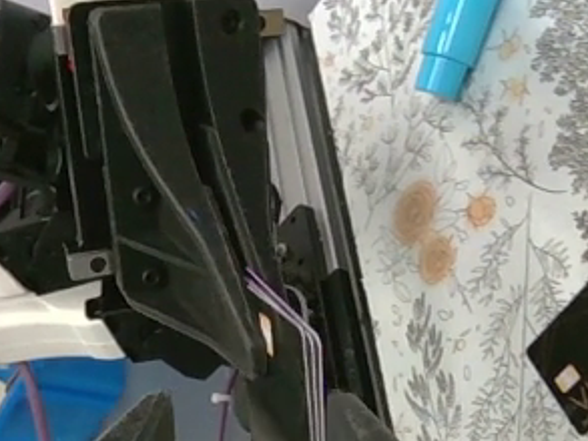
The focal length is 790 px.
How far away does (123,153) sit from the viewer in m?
0.257

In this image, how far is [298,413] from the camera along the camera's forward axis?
0.759ft

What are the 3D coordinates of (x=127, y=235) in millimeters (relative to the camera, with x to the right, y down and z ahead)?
(-56, 5, 265)

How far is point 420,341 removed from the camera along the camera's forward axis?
1.458 feet

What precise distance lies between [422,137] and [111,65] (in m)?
0.288

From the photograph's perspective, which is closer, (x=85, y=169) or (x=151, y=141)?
(x=151, y=141)

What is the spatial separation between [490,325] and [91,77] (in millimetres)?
242

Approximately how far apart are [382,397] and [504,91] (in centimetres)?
18.8

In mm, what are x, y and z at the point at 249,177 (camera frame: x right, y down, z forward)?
(-14, -13, 245)

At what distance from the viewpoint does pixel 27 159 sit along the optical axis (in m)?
0.349

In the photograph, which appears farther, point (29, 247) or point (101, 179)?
point (29, 247)

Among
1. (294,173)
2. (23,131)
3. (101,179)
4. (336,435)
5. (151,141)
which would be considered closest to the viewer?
(336,435)

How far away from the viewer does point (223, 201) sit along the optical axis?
0.243 meters

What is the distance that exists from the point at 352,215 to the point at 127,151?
0.977 ft

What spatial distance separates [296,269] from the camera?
1.872 ft

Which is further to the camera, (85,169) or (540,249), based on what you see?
(540,249)

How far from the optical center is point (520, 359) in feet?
1.243

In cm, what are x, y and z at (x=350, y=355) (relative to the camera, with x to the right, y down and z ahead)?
(3.5, 8.6, 49.7)

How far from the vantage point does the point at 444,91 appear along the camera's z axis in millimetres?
467

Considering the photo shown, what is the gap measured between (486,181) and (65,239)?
225 millimetres

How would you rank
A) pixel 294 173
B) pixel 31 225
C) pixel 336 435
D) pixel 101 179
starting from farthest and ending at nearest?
pixel 294 173 > pixel 31 225 > pixel 101 179 > pixel 336 435

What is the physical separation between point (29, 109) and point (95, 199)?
0.074 meters

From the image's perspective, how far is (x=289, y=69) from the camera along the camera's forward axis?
687 mm
